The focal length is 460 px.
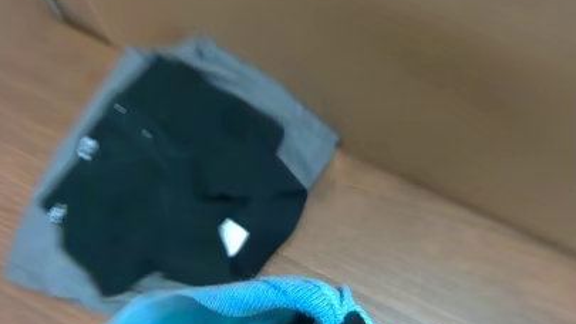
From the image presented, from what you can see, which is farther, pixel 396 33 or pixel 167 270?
pixel 167 270

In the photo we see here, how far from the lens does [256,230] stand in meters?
0.469

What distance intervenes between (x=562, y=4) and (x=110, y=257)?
1.448 feet

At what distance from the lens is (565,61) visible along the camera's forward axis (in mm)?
342

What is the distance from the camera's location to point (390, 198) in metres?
0.585

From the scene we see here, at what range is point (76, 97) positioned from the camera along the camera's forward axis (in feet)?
2.127

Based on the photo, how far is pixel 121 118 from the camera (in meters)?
0.495

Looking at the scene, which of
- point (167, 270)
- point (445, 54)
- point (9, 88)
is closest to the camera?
point (445, 54)

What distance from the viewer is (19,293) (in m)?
0.516

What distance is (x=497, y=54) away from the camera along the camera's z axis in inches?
14.57

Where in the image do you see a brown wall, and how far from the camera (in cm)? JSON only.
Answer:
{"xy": [472, 67], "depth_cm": 39.3}

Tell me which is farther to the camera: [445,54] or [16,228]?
[16,228]

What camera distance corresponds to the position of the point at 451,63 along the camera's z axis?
1.315ft

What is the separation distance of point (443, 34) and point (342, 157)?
0.260 metres

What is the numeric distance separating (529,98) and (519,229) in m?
0.232

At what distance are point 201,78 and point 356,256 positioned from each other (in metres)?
0.272

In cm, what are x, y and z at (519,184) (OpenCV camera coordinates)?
(25.5, 2.4, 48.4)

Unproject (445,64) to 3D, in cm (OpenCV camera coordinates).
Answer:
(14.3, -8.8, 40.6)
